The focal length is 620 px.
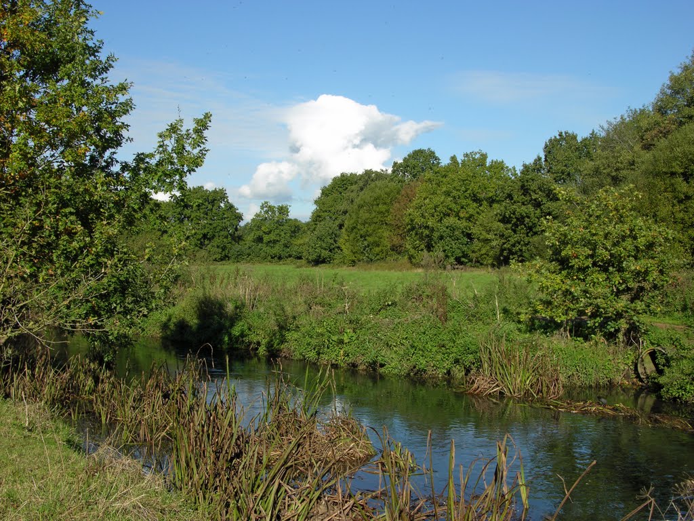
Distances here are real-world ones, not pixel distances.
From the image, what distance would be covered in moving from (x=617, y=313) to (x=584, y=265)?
1.99 m

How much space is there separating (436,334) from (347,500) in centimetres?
1490

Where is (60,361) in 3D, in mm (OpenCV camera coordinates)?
(-8784, 3108, 18891)

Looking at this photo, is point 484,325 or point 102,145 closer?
point 102,145

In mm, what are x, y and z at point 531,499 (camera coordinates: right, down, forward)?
(3513, 4561, 11758)

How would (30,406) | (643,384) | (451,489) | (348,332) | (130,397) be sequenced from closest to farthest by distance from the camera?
(451,489)
(30,406)
(130,397)
(643,384)
(348,332)

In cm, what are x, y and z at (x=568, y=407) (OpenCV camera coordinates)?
(671, 443, 1861)

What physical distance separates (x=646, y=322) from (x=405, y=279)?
23485 mm

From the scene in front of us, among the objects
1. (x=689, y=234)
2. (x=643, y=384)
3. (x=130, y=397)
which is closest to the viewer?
(x=130, y=397)

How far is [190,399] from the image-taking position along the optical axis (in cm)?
902

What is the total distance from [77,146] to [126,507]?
1085 centimetres

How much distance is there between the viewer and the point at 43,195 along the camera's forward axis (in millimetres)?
13836

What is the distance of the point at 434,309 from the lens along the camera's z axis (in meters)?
25.9

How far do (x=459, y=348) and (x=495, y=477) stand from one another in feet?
51.1

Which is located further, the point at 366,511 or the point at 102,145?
the point at 102,145

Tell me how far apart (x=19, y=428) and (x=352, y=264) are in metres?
64.4

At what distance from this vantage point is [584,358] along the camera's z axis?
69.3 ft

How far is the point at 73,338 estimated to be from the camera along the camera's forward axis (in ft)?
90.5

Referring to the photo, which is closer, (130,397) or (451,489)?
(451,489)

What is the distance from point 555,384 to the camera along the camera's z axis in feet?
64.7

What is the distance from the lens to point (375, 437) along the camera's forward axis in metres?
14.8

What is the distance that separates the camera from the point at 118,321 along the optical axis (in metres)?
14.7

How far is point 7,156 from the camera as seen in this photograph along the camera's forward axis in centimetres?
1445
